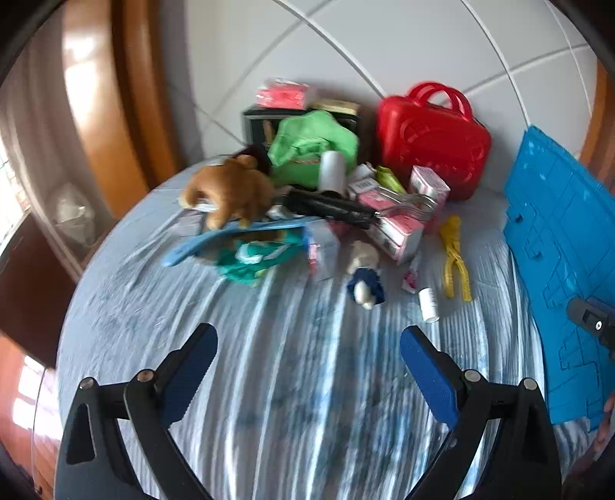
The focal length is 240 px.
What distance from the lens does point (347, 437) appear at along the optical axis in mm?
224

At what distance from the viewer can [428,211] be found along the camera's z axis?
33.8 cm

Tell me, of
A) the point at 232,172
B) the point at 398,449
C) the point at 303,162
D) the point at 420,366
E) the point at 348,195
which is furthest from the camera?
the point at 303,162

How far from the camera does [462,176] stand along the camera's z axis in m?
0.469

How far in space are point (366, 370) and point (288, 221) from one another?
0.251 m

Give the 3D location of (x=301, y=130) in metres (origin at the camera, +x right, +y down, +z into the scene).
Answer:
(-0.012, -0.295, 0.481)

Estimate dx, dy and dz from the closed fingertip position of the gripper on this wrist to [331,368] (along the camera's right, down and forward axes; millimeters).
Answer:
(32, 106, 156)

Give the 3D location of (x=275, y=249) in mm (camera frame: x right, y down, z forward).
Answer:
(-47, -16, 355)

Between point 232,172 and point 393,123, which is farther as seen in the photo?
point 393,123

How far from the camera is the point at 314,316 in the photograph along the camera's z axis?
0.338m

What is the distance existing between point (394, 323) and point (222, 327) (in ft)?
0.837

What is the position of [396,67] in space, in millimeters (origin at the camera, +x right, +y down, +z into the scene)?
(235, -510, 434)

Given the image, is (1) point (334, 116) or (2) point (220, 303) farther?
(1) point (334, 116)

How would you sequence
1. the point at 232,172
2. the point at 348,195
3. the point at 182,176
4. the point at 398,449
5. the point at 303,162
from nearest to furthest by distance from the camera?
the point at 398,449, the point at 232,172, the point at 348,195, the point at 303,162, the point at 182,176

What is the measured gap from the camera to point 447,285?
36.3 centimetres

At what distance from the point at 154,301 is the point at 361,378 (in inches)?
13.84

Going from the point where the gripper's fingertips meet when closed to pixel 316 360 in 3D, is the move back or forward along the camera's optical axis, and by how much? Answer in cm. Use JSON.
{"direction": "forward", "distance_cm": 16.3}

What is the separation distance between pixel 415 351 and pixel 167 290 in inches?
15.65

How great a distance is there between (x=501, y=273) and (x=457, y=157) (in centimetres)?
28.4

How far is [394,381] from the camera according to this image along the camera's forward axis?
0.271 m

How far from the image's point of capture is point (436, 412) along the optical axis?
6.5 centimetres

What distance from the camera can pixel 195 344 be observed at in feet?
0.287

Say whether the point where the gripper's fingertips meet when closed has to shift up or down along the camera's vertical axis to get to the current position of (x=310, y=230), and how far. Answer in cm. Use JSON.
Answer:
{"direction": "up", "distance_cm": 7.7}

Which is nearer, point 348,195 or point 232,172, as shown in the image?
point 232,172

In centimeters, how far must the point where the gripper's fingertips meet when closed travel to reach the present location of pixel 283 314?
21.6

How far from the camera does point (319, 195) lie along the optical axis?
39.0 cm

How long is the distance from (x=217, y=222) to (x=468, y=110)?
599mm
